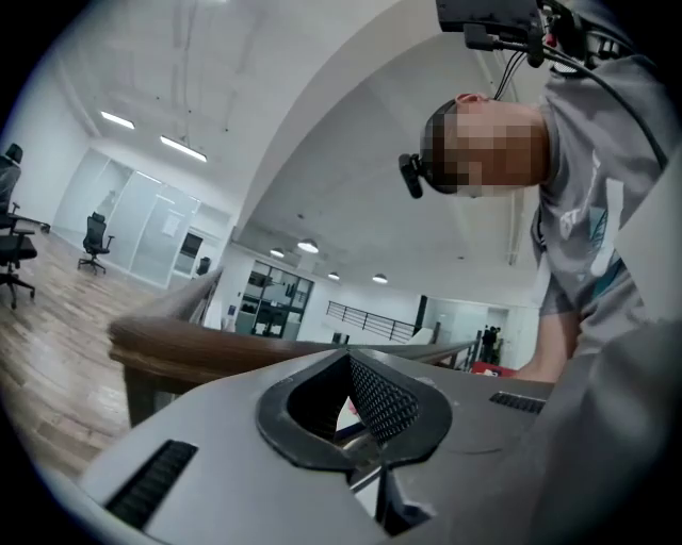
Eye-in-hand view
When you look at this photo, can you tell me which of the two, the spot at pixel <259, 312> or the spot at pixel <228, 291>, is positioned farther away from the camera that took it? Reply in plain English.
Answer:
the spot at pixel <259, 312>
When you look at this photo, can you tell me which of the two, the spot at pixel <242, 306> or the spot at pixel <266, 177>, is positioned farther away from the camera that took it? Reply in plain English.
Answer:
the spot at pixel <242, 306>
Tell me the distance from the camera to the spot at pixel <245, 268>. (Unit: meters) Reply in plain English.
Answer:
Roughly 7.17 m.
